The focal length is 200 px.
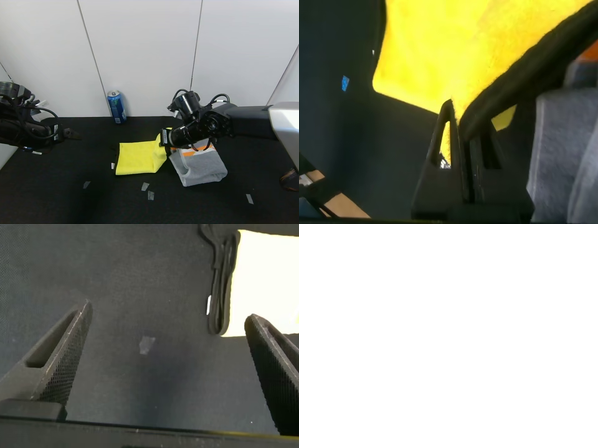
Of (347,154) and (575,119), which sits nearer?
(575,119)

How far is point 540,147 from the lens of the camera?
17.4cm

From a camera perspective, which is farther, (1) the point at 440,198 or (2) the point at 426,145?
(2) the point at 426,145

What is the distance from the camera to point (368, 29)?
29.2 centimetres

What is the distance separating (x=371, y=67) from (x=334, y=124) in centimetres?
15.2

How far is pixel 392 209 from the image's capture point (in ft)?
1.08

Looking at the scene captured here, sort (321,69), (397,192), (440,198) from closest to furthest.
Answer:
1. (440,198)
2. (397,192)
3. (321,69)

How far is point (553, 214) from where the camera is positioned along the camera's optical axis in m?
0.17

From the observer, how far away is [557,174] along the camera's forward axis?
0.17 m

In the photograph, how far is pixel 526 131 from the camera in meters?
0.20

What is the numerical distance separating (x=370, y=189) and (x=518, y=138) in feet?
0.90

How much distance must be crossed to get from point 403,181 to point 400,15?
229 mm

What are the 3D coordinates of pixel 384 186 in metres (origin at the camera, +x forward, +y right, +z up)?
(0.329, -0.105, -0.124)

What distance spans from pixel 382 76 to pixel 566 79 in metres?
0.21

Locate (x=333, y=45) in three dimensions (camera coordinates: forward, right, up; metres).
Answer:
(0.339, -0.197, 0.114)

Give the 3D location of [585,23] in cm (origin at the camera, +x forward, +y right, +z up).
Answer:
(10.5, 7.0, 4.5)

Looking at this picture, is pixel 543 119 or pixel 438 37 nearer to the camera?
pixel 543 119

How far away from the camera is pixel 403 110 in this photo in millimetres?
282

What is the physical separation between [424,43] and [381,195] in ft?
0.85

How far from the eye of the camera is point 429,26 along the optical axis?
221mm

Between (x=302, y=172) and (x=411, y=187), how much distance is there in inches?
44.97

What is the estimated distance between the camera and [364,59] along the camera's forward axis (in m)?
0.30

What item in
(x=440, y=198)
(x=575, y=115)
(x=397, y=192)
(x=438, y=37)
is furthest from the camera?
(x=397, y=192)
